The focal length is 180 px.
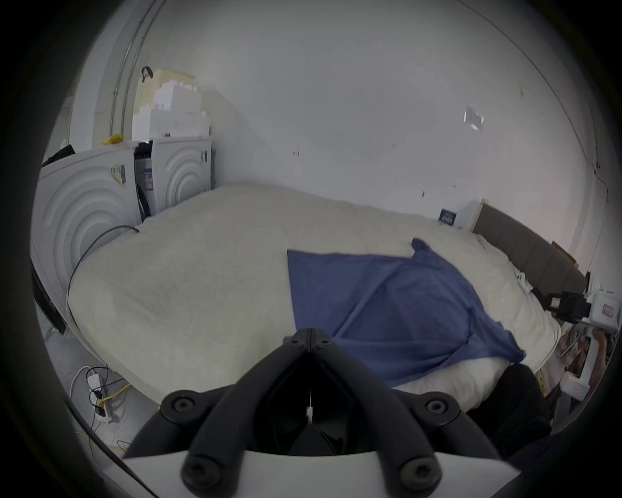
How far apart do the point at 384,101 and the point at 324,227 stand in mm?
1046

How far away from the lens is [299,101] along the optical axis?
97.9cm

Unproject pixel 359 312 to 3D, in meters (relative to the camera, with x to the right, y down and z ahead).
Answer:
(0.098, 0.128, 0.352)

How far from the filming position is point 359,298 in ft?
1.289

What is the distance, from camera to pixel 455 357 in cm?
25.9

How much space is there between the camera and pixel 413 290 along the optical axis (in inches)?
17.38

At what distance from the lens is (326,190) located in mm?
1267

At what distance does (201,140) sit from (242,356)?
122.0 cm

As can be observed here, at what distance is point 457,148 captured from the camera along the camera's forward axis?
0.990 meters

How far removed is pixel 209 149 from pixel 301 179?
69.4cm

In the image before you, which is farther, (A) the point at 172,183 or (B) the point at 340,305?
(A) the point at 172,183

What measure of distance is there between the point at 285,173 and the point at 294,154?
151mm

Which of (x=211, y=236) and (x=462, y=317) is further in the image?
(x=211, y=236)

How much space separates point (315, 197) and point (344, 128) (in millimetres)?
530

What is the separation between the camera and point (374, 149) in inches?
43.33

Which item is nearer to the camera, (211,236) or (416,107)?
(211,236)

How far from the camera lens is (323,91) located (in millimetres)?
933

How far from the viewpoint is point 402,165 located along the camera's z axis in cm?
112.7

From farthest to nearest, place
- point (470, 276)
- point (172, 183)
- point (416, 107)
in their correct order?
point (416, 107)
point (172, 183)
point (470, 276)

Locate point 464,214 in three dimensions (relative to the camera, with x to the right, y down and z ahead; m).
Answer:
(1.347, -0.312, 1.230)

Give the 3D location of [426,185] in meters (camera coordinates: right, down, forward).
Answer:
(0.874, -0.490, 1.172)

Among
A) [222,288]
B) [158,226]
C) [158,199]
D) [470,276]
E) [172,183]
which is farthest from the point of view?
[172,183]

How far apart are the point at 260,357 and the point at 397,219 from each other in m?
1.025
